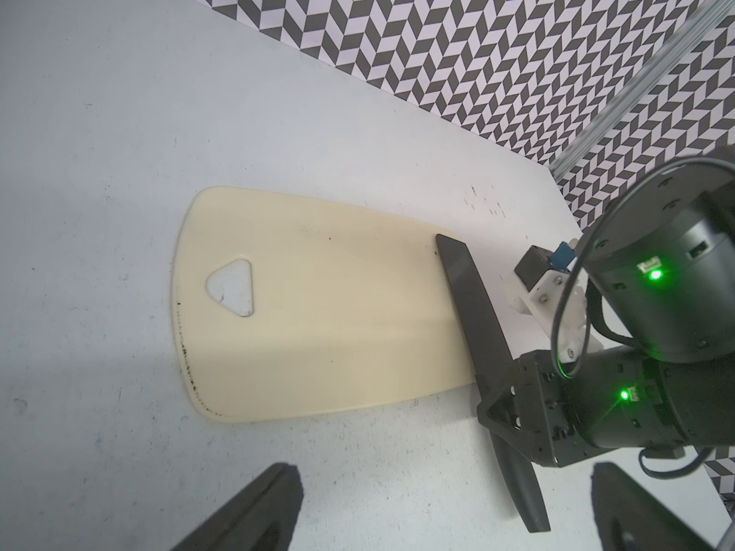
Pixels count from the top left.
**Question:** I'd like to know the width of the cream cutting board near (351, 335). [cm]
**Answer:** 26.2

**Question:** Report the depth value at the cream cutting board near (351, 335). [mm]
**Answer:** 273

